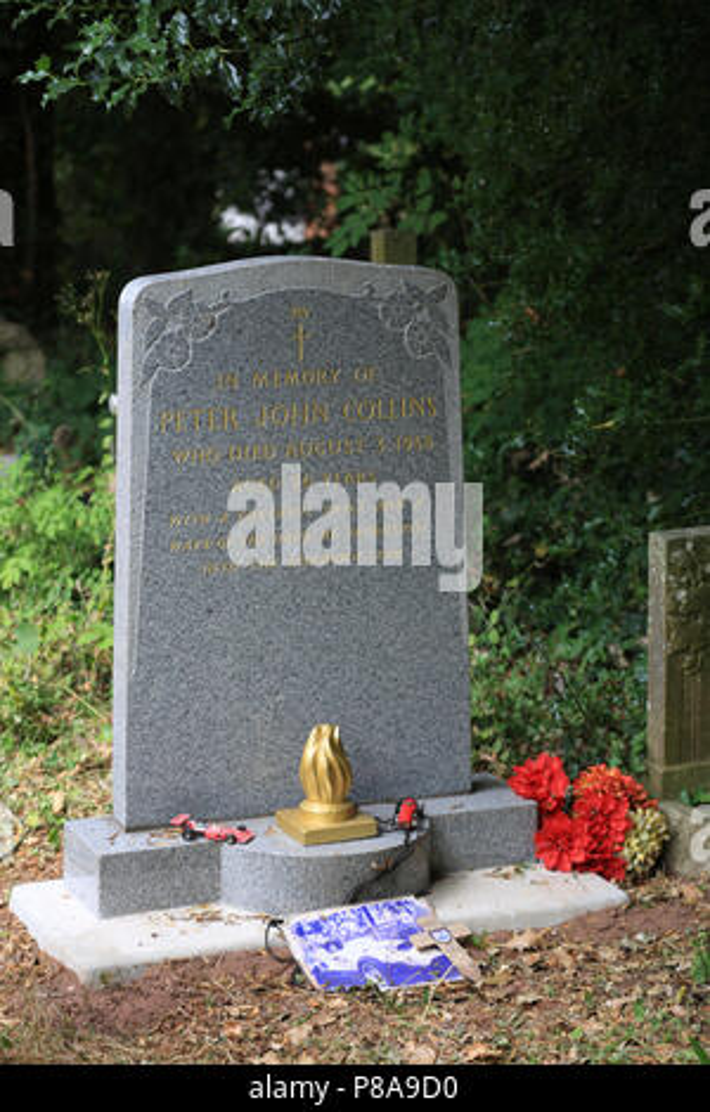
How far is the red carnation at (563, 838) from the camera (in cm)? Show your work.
Endpoints: (561, 811), (561, 871)
Physical span ≈ 20.9 cm
Span in pixels = 871 - 811 = 60 px
Focal length ≈ 1390 px
Distance = focal length * physical span / span in pixels = 1390 * 20.9 / 60 = 484.2 cm
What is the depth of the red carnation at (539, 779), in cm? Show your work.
Endpoints: (508, 783), (570, 783)
Physical span ≈ 22.3 cm
Span in pixels = 570 - 508 = 62 px
Distance = focal length * physical span / span in pixels = 1390 * 22.3 / 62 = 500.0 cm
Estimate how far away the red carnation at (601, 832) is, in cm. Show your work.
Endpoints: (606, 793), (606, 880)
Physical span ≈ 30.2 cm
Span in pixels = 880 - 793 = 87 px
Distance = focal length * physical span / span in pixels = 1390 * 30.2 / 87 = 482.5 cm
